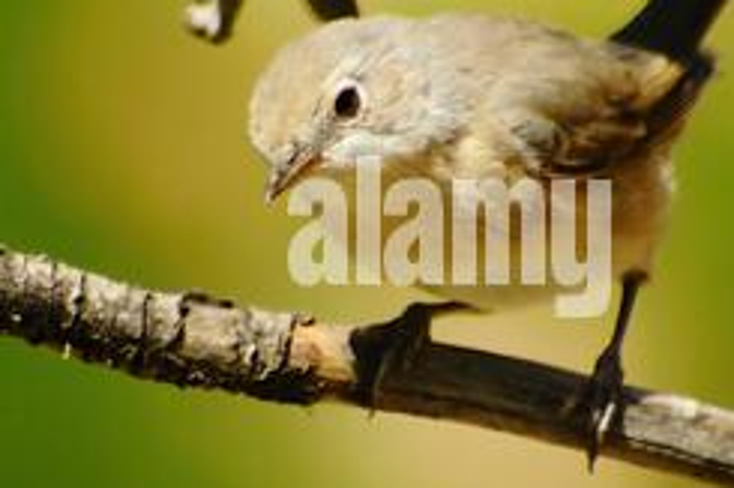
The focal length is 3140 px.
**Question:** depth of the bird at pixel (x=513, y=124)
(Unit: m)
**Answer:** 0.471 meters

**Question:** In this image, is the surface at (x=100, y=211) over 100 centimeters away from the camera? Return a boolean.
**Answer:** false

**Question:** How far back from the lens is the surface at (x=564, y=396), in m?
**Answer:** 0.448 meters

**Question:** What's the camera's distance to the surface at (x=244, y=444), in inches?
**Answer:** 20.0 inches

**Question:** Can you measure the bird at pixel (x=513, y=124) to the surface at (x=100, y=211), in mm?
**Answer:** 76 millimeters

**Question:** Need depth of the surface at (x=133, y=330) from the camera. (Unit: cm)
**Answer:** 42.8 centimeters

